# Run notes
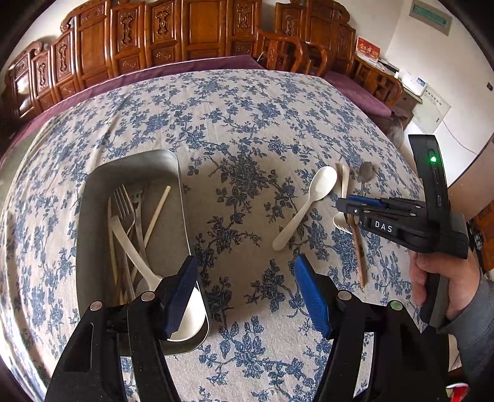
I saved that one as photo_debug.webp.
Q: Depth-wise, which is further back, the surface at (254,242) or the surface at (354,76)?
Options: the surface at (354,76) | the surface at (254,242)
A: the surface at (354,76)
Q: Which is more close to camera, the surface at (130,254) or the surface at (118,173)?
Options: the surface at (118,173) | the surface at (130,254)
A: the surface at (130,254)
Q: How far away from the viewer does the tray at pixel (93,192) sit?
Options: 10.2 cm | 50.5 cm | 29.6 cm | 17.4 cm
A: 17.4 cm
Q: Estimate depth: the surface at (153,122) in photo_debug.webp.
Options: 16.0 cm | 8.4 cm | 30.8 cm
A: 30.8 cm
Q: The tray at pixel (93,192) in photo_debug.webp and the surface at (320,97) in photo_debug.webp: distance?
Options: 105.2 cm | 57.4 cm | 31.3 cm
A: 57.4 cm
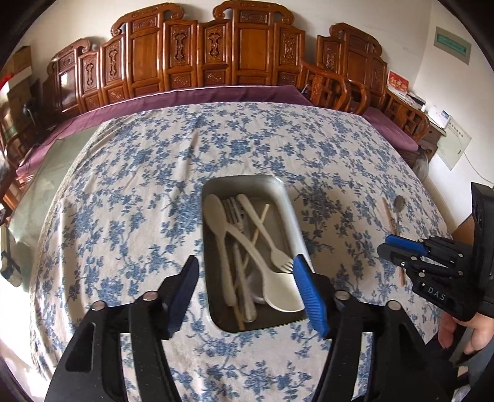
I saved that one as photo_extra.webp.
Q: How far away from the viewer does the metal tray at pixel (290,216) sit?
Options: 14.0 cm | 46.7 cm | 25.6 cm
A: 25.6 cm
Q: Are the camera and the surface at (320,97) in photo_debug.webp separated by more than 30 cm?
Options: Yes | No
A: Yes
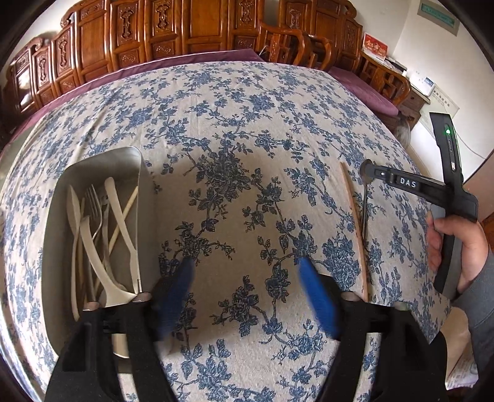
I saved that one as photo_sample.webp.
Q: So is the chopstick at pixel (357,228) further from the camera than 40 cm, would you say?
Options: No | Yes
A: No
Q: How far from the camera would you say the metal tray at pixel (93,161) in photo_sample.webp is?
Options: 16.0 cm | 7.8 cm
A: 16.0 cm
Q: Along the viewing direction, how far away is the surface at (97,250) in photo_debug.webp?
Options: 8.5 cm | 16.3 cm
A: 16.3 cm
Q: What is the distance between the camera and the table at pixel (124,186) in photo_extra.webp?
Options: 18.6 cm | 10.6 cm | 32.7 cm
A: 32.7 cm
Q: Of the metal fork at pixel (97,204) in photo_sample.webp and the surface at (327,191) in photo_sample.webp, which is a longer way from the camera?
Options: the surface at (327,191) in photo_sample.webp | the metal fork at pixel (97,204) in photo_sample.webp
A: the surface at (327,191) in photo_sample.webp
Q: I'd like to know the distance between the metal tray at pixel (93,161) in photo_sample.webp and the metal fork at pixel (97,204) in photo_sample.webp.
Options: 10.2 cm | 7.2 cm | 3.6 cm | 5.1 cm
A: 5.1 cm
